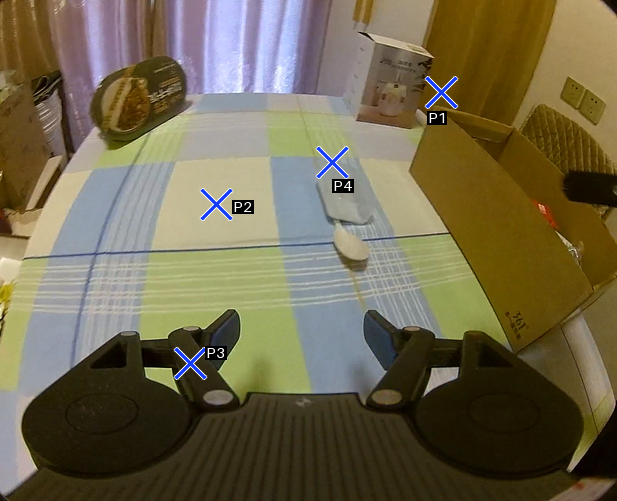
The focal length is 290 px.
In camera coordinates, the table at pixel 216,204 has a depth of 342 mm.
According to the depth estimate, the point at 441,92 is 664 mm from the camera.
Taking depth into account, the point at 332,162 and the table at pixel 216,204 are 196 mm apart.
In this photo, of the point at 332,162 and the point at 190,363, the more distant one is the point at 332,162.
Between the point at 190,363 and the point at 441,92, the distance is 863 mm.
